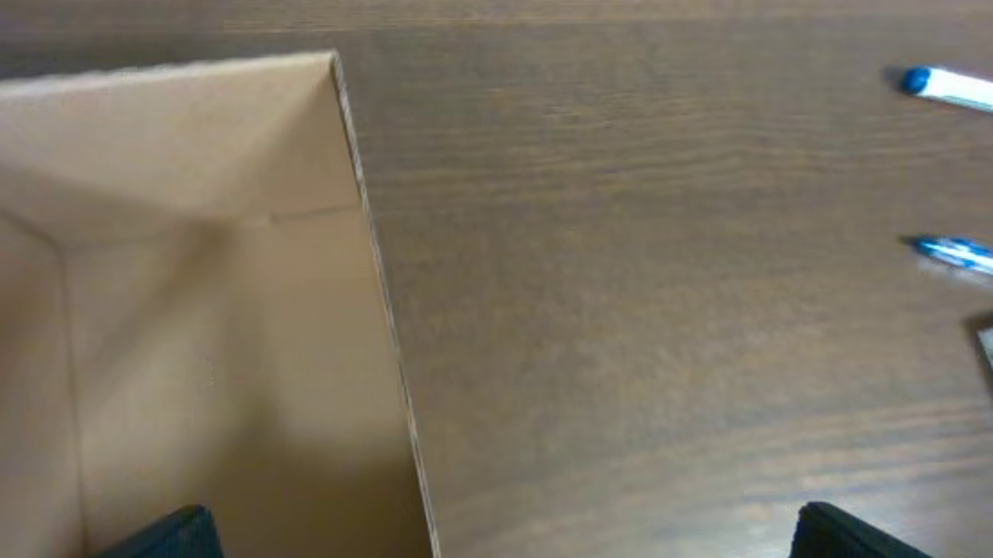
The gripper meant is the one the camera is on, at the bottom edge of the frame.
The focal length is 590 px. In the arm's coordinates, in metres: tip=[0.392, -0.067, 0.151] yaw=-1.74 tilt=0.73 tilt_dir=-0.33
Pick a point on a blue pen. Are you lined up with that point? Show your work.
Blue pen: at (932, 82)
Going straight down, the gripper lands at: (459, 501)
Gap right in the picture ≈ 0.267 m
Gap up in the picture ≈ 0.233 m
Picture right, in the arm's axes = (cos(yaw), sin(yaw)) = (cos(-1.74), sin(-1.74)) = (-0.168, -0.986)
Picture up, in the arm's axes = (-sin(yaw), cos(yaw)) = (0.986, -0.168)
Move = gap right * picture right + gap up * picture up = 0.267 * (-0.168, -0.986) + 0.233 * (0.986, -0.168) = (0.185, -0.302) m
Goal = tip + move = (0.392, -0.067) + (0.185, -0.302) = (0.577, -0.369) m
Distance to move = sqrt(0.185^2 + (-0.302)^2) = 0.354 m
Lined up (within 0.02 m)? 0.354 >= 0.02, so no
